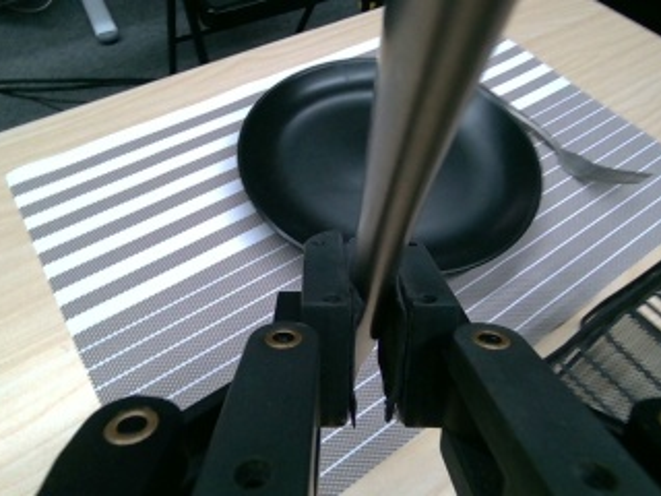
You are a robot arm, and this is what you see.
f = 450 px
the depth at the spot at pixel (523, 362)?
Estimated at 67 mm.
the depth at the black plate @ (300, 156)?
Estimated at 330 mm.
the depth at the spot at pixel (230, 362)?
Estimated at 252 mm.
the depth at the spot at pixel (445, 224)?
Estimated at 304 mm.
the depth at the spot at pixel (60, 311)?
Estimated at 263 mm.
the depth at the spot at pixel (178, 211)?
Estimated at 308 mm.
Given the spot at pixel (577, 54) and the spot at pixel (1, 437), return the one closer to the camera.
It's the spot at pixel (1, 437).
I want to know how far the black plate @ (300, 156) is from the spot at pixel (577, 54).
309 mm
